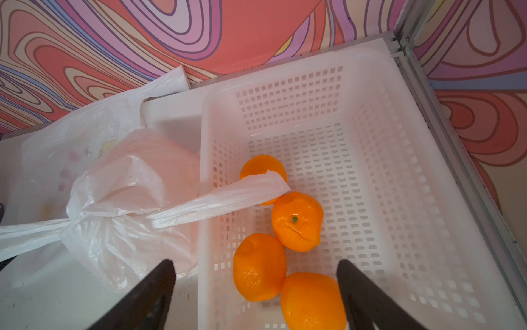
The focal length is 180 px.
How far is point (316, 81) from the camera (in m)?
0.289
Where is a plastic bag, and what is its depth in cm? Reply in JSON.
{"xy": [121, 233], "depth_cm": 18.7}
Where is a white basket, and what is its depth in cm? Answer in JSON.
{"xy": [326, 111], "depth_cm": 33.3}
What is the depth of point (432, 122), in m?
0.342
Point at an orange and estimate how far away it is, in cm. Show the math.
Pixel: (258, 264)
Opposite edges: (233, 267), (286, 267)
Span in the image = 286 - 233 = 53 px
Real span ~ 6.9 cm
Distance from the camera = focal length * real span / span in the image = 180 * 6.9 / 53 = 23.4 cm
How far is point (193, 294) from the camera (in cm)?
29.9
